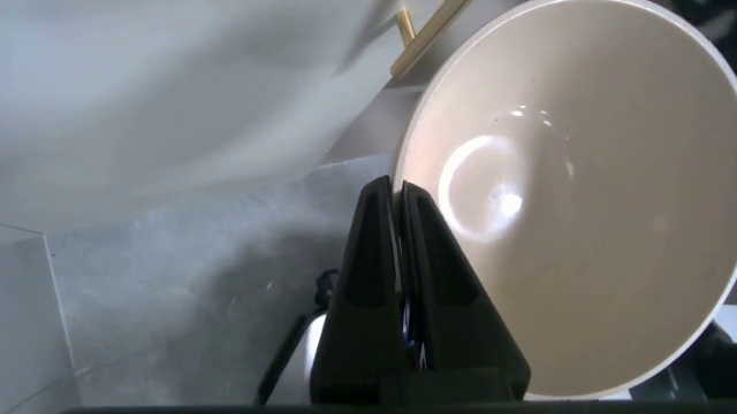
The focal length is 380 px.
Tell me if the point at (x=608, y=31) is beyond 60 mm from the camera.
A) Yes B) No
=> A)
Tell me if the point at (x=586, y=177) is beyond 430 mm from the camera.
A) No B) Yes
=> A)
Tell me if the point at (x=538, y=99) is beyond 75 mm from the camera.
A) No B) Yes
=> B)
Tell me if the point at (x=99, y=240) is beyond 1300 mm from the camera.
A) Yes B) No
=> B)
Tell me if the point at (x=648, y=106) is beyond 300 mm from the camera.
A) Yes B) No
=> B)
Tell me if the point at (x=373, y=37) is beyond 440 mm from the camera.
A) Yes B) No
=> B)
